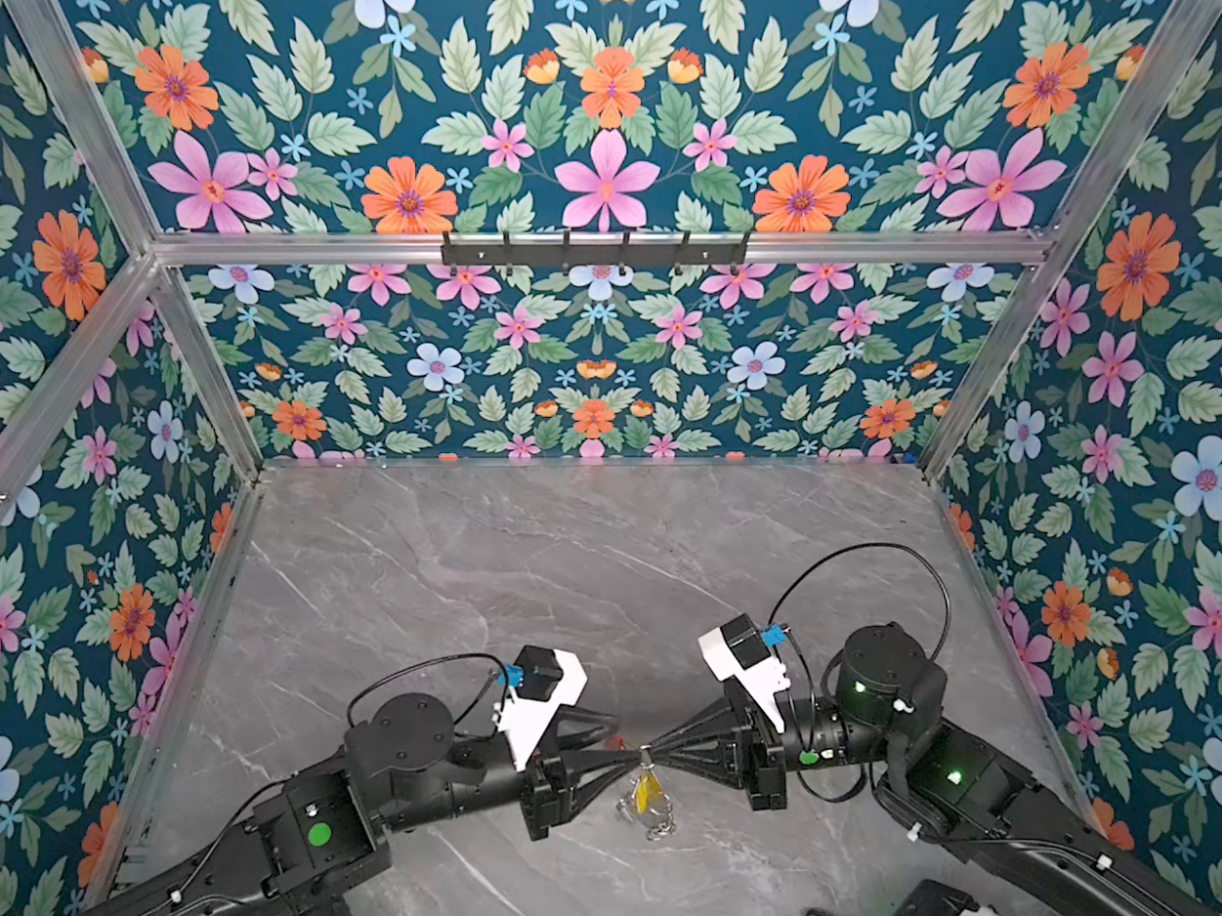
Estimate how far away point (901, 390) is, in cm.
116.0
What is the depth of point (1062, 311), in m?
0.968
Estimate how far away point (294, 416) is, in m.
1.193
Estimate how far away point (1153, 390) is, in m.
0.821
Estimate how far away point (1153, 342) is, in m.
0.817
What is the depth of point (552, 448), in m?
1.254
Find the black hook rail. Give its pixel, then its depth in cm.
(507, 255), 93.7 cm
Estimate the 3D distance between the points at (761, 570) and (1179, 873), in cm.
57.3
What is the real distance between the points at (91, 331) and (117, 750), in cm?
52.0
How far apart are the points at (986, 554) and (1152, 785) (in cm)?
40.0
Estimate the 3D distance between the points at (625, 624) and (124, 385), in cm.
74.5
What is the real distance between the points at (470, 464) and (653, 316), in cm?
40.7
